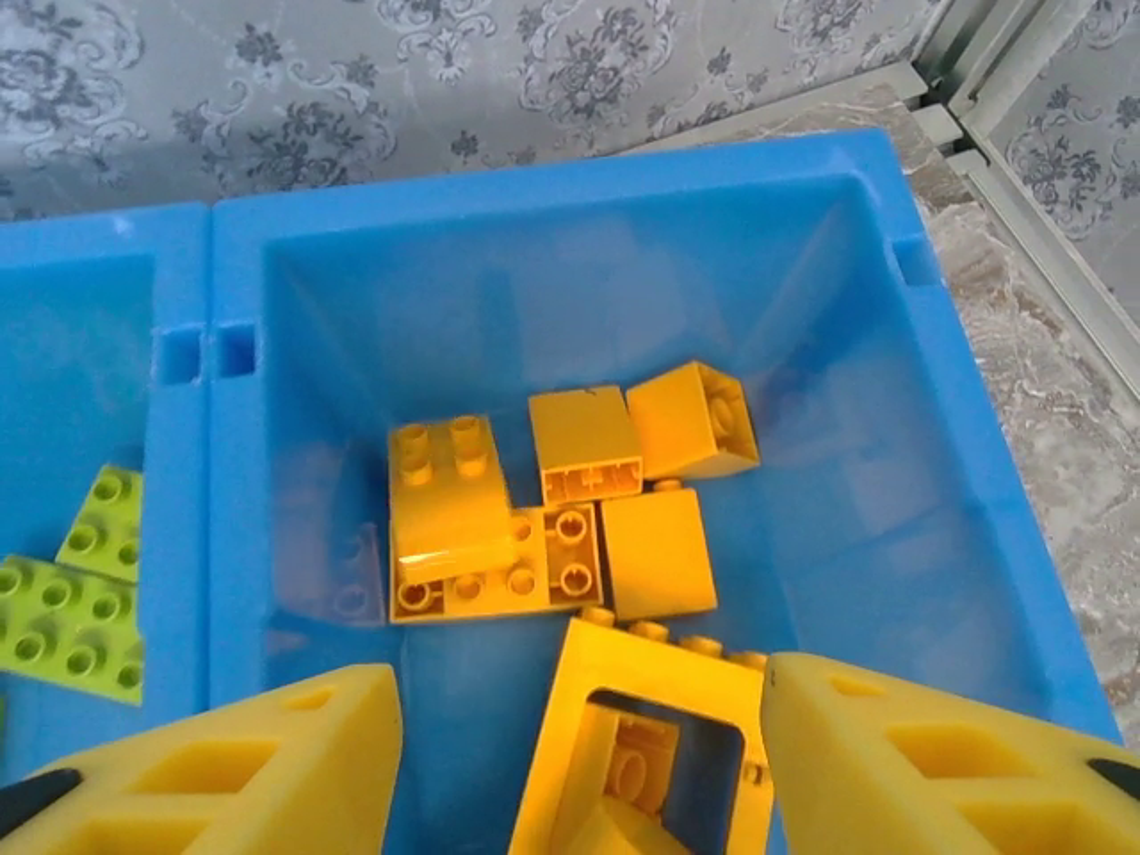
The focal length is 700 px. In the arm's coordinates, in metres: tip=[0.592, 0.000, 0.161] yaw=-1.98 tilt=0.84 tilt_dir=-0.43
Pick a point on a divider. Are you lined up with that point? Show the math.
Divider: pixel (187, 357)
Where the gripper would land, going straight down: (571, 704)
Offset right in the picture ≈ -0.076 m
Offset up in the picture ≈ 0.063 m
Picture right, in the arm's axes = (cos(yaw), sin(yaw)) = (cos(-1.98), sin(-1.98)) = (-0.398, -0.917)
Picture up, in the arm's axes = (-sin(yaw), cos(yaw)) = (0.917, -0.398)
Move = offset right × picture right + offset up × picture up = -0.076 × (-0.398, -0.917) + 0.063 × (0.917, -0.398) = (0.088, 0.045) m
Target = tip + move = (0.592, 0.000) + (0.088, 0.045) = (0.680, 0.045) m
Distance to move = √(0.088² + 0.045²) = 0.099 m
Lined up (within 0.02 m)? 0.099 ≥ 0.02, so no
